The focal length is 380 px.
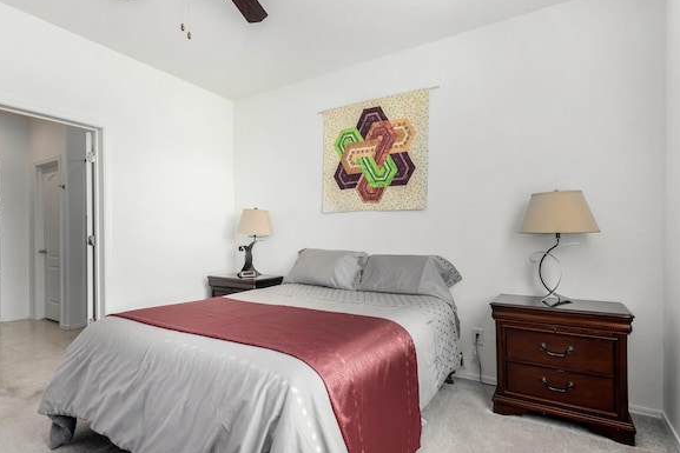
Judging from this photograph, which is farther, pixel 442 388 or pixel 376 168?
pixel 376 168

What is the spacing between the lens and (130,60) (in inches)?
136

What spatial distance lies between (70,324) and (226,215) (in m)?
2.31

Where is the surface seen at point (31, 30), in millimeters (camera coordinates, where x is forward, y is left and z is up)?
(2802, 2280, 1450)

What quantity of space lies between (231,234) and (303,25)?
8.07ft

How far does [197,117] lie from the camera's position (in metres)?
4.10

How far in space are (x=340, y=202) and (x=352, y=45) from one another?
4.49 ft

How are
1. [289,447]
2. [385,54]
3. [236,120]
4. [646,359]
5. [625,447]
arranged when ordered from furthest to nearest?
1. [236,120]
2. [385,54]
3. [646,359]
4. [625,447]
5. [289,447]

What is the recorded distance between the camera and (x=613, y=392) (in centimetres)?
207

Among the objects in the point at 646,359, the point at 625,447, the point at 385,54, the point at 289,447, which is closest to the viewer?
the point at 289,447

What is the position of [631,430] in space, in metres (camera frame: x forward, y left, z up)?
(1.99, -1.53, -1.07)

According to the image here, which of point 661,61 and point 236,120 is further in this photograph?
point 236,120

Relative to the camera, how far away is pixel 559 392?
7.23 ft

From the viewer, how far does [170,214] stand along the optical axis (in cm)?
380

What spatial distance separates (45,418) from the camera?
2.23 m

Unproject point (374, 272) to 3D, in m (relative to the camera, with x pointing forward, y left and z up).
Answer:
(3.03, -0.27, -0.37)

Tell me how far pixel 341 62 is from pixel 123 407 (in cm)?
316

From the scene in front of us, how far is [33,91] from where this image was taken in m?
2.80

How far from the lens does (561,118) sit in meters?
2.68

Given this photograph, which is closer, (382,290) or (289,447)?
(289,447)

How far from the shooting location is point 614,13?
2.54m

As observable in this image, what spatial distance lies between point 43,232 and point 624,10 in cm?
641

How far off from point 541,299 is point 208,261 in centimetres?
326
